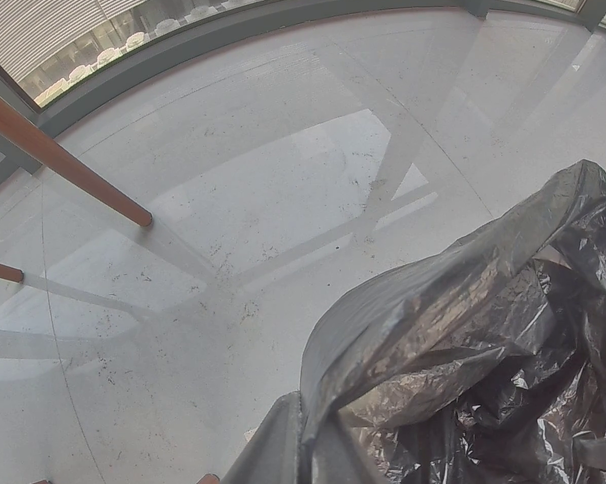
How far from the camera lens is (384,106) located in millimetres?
535

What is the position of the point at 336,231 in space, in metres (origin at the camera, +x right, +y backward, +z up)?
(0.054, -0.424, 0.018)

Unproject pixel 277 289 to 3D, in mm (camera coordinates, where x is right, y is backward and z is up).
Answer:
(-38, -388, -71)

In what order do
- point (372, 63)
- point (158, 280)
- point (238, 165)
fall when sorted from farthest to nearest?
1. point (372, 63)
2. point (238, 165)
3. point (158, 280)

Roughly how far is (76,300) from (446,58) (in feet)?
3.51

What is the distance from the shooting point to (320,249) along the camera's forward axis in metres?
0.41

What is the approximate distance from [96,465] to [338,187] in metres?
0.64

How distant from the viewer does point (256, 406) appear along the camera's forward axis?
1.051 feet

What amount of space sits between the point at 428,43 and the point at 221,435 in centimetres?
105.5

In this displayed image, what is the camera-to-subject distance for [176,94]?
0.56m

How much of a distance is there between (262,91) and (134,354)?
0.58 m

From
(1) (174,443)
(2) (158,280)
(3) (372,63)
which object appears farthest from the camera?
(3) (372,63)

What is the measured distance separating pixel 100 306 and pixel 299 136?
48.1 cm

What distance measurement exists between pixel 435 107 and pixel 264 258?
1.684ft

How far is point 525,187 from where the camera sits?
462 mm

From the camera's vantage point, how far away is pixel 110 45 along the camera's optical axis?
1.577ft

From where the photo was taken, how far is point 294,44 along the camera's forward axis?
62.4cm

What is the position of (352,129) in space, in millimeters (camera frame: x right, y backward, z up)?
(99, -508, 227)

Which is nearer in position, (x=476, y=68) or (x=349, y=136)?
(x=349, y=136)

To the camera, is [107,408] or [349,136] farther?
[349,136]

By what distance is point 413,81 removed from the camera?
22.53 inches

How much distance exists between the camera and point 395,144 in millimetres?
494

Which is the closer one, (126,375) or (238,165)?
(126,375)
